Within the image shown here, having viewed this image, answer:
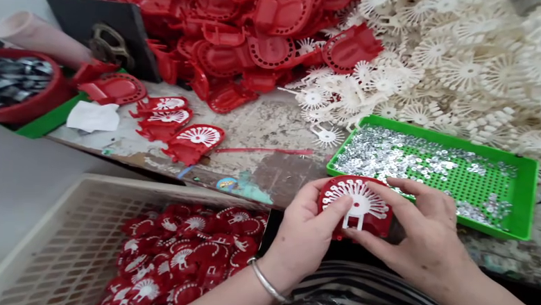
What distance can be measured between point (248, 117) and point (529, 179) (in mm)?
442

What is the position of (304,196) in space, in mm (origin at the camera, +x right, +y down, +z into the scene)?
(38, 63, 236)

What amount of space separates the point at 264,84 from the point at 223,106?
0.10 m

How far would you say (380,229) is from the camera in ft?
0.71

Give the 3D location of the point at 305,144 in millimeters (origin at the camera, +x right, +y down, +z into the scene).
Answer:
(62, -18, 369)

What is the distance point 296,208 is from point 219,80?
0.42m

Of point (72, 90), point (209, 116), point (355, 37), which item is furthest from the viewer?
point (72, 90)

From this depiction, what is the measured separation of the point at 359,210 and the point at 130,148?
16.24 inches

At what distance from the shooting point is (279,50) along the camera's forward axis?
15.67 inches

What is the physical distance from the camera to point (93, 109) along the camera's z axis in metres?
0.47

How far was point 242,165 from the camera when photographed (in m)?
0.37

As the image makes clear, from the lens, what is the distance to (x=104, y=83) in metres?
0.50

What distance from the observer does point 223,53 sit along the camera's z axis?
429 mm

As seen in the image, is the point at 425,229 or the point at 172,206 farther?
the point at 172,206

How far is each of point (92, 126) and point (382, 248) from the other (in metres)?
0.54

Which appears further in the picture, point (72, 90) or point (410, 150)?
point (72, 90)

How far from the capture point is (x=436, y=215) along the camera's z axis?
185 mm

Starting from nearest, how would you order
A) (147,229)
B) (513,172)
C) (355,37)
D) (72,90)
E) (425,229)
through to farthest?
(425,229) → (513,172) → (355,37) → (72,90) → (147,229)

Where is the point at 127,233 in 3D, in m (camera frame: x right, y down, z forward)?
(-0.549, 0.416, 0.942)

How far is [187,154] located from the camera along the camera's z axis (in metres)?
0.39

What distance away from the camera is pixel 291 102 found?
0.43 m

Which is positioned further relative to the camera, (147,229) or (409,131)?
(147,229)

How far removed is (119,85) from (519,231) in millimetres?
737
